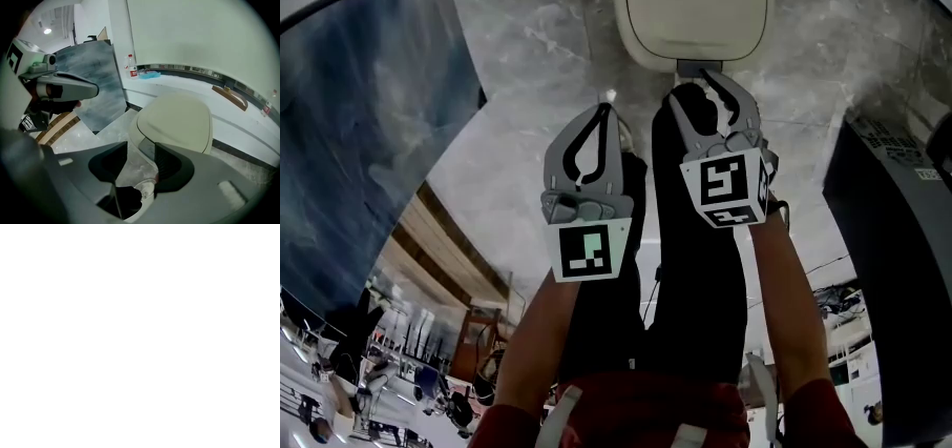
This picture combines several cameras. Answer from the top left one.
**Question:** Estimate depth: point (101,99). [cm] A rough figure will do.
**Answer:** 56 cm.

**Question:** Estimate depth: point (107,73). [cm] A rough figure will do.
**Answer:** 51 cm.

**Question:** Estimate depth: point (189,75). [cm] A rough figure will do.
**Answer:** 47 cm.

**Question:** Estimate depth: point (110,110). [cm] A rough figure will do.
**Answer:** 67 cm.

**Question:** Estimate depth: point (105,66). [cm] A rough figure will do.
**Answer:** 47 cm.

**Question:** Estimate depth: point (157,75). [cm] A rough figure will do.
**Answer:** 57 cm.

